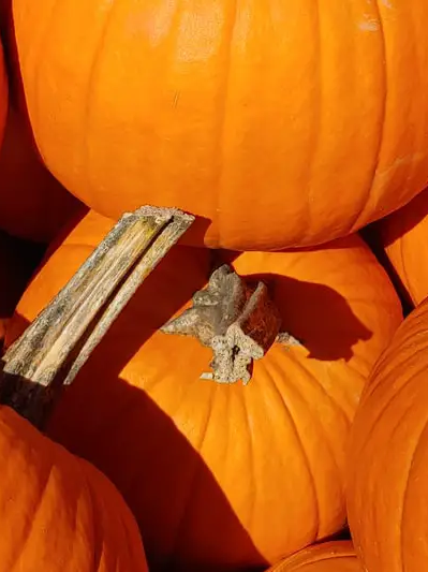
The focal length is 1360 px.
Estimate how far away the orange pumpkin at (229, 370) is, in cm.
65.0
